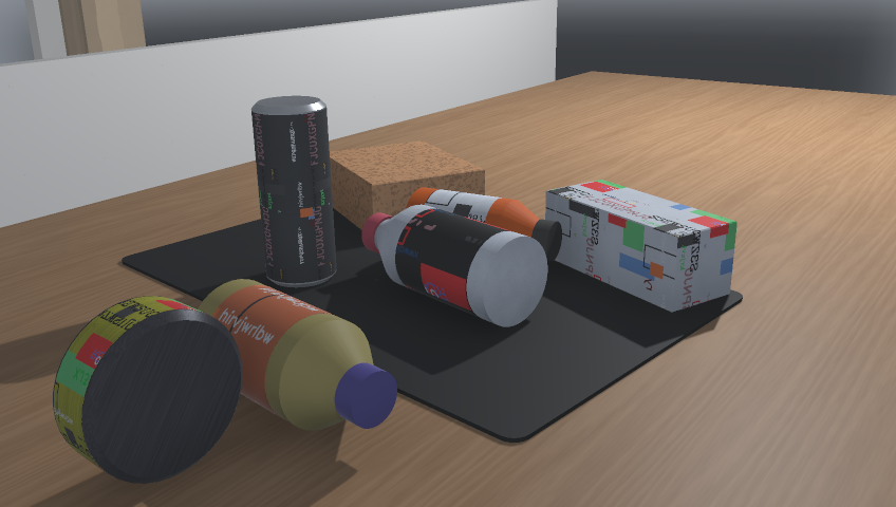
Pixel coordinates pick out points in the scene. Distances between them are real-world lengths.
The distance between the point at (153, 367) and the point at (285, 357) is 0.065 meters.
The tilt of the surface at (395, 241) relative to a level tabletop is 65 degrees.
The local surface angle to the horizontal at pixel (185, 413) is 90 degrees.
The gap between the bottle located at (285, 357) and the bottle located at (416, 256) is 0.101 meters.
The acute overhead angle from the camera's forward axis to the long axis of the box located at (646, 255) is 32 degrees.
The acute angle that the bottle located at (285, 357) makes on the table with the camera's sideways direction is 44 degrees.
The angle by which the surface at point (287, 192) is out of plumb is 0 degrees.
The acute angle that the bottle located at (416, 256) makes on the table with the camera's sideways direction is 47 degrees.
